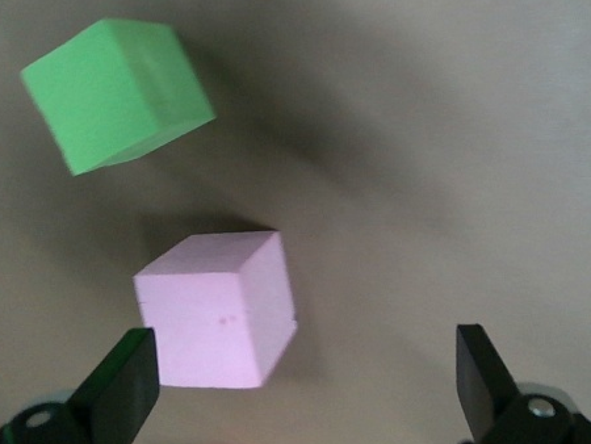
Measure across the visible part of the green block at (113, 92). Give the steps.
True span ≈ 8.1 cm
Edge pixels: (49, 127), (186, 54)
Apparent span = √((186 − 49)² + (127 − 54)²) = 155 px
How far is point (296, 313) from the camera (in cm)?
30.8
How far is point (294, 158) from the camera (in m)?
0.29
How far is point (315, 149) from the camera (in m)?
0.29
